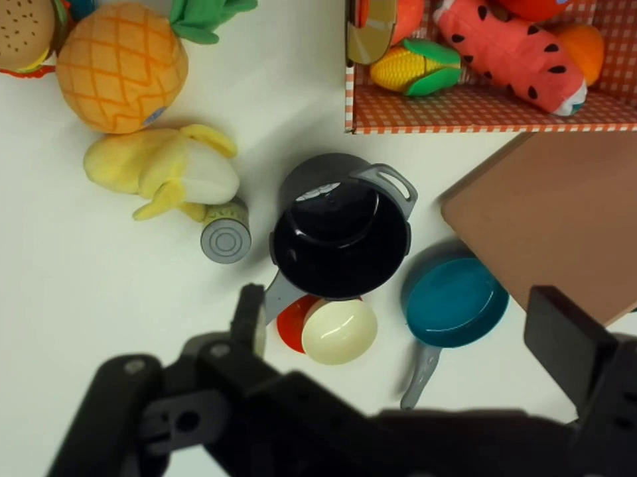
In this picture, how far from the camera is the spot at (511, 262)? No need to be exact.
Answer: 443 mm
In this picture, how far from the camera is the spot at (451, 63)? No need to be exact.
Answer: 409 mm
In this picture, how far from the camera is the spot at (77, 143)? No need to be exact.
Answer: 422 mm
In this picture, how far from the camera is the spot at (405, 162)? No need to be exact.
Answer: 479 mm
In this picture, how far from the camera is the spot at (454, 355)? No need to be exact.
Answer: 603 mm
